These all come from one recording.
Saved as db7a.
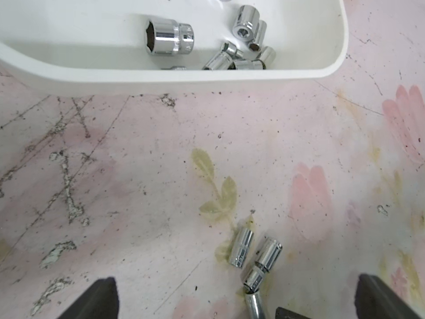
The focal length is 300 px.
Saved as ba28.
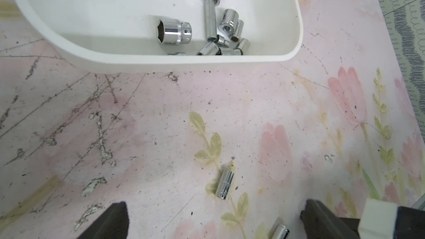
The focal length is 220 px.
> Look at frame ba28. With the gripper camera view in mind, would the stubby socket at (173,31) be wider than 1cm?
Yes.
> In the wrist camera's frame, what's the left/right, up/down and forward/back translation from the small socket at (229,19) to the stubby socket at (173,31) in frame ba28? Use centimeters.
Left: 5.8cm, down: 2.5cm, back: 4.4cm.
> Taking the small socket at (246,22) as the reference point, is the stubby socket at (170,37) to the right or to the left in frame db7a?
Left.
